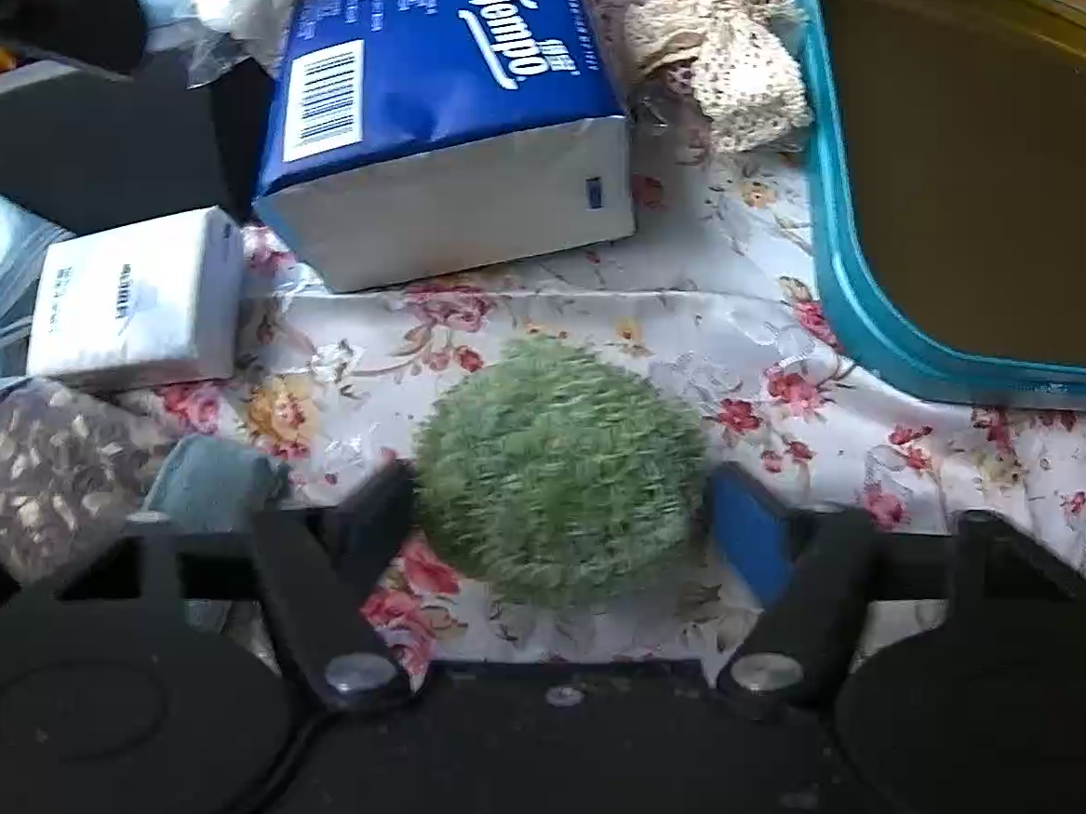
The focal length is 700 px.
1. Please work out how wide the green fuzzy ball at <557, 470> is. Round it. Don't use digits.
Two inches.
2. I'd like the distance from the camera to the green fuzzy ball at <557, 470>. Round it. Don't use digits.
Five inches.
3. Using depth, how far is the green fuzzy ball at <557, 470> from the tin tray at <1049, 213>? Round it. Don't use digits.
Nine inches.
